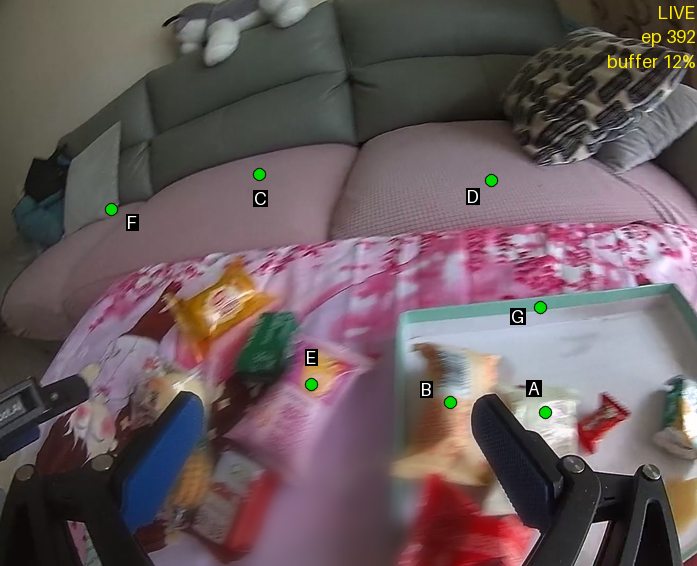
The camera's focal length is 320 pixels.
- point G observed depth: 23.7 cm
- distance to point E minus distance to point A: 5.0 cm
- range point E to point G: 19.4 cm
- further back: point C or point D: Point C
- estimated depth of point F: 97.8 cm
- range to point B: 17.1 cm
